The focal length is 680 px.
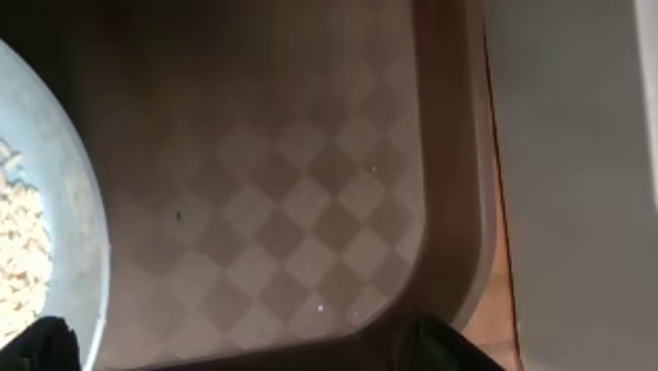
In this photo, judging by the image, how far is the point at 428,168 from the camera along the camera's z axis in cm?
21.3

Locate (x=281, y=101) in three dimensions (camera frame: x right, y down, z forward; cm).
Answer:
(-1.4, -2.4, 19.5)

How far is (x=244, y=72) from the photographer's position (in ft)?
0.625

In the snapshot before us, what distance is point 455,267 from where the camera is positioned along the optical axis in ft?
0.691

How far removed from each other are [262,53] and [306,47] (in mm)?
13

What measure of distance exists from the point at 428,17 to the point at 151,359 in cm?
12.7

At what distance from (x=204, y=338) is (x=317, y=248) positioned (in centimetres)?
4.1

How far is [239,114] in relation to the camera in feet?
0.628

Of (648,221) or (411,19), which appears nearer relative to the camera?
(648,221)

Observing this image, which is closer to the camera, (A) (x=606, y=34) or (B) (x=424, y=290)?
(A) (x=606, y=34)

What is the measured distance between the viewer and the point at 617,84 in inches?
6.99

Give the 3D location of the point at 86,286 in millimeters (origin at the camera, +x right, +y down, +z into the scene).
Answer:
(-54, 22, 148)

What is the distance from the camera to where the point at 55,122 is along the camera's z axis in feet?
0.448

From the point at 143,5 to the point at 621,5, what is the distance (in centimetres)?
12.1

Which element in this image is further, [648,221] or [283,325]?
[283,325]

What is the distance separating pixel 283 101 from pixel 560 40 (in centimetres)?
7.7

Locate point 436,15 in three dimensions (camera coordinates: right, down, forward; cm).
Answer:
(3.2, -5.1, 20.6)

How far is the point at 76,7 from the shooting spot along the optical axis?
0.172m

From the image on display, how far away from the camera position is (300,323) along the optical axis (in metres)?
0.204

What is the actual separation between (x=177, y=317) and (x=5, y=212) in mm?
56

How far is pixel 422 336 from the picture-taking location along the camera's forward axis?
0.300ft
